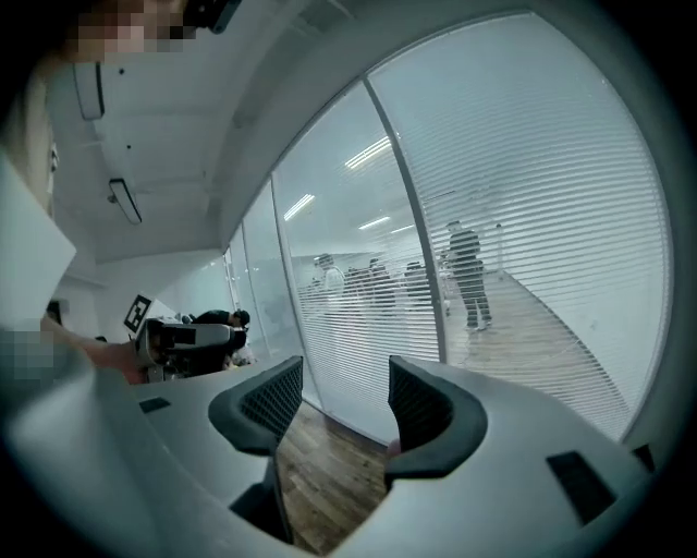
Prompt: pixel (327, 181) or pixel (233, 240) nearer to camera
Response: pixel (327, 181)

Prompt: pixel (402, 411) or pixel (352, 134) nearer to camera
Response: pixel (402, 411)

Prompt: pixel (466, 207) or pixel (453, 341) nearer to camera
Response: pixel (466, 207)

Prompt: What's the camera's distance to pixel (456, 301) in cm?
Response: 55.3 cm

